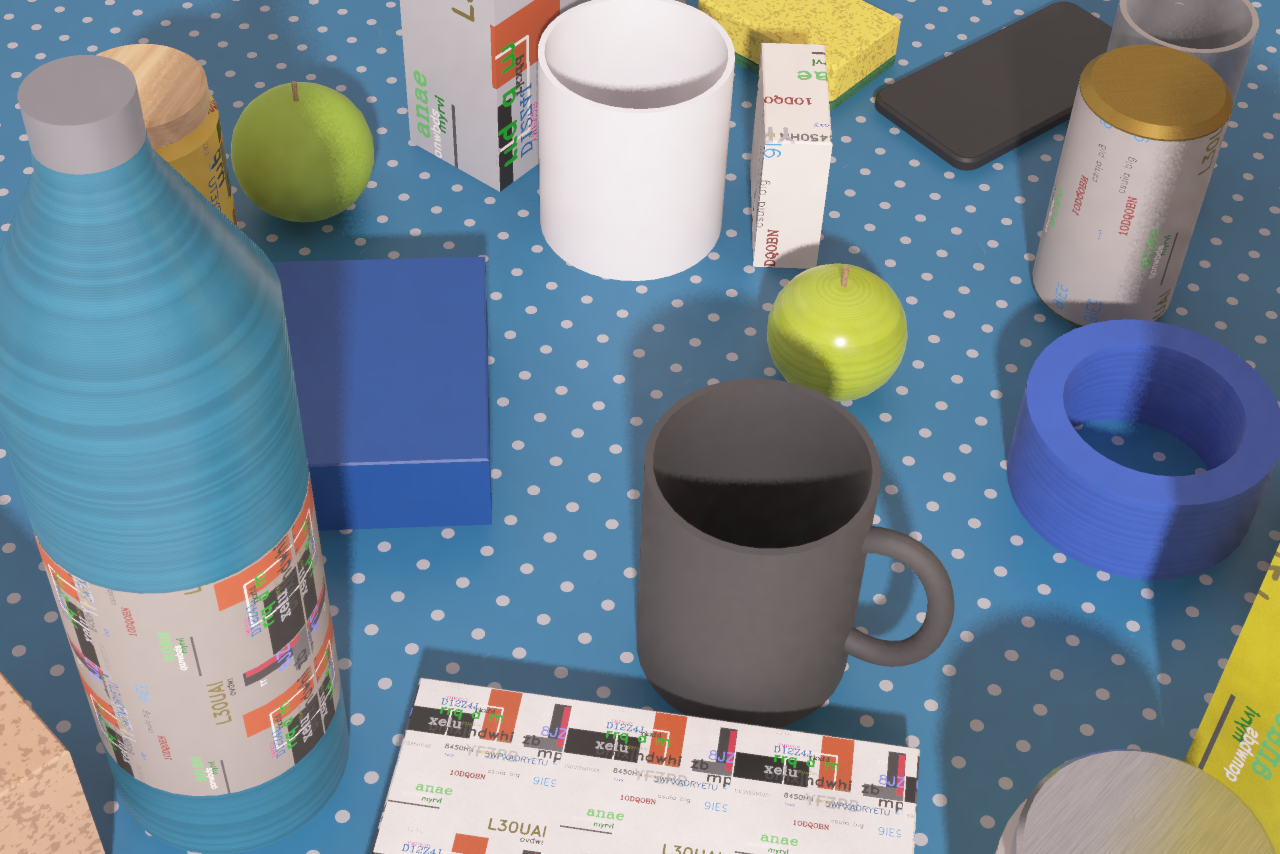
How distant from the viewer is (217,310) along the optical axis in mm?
522

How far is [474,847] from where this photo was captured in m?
0.665

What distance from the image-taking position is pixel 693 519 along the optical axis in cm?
75.4

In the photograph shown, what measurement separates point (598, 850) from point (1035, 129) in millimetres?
489

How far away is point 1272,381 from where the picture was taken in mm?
867

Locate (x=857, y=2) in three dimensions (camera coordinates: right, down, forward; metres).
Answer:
(0.117, -0.228, 1.011)

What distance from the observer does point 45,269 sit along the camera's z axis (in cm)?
50.4

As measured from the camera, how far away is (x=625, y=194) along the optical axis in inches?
33.92

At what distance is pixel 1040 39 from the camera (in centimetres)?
103.0

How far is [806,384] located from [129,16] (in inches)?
18.08

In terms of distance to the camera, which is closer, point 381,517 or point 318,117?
point 381,517

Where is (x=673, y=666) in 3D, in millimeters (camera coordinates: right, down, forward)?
(13, 91, 717)

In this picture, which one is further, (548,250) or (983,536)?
(548,250)

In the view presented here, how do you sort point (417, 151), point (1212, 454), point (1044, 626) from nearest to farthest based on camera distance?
point (1044, 626) → point (1212, 454) → point (417, 151)

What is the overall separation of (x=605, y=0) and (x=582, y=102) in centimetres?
7.8

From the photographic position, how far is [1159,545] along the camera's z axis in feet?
2.525

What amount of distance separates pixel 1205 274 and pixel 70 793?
580mm
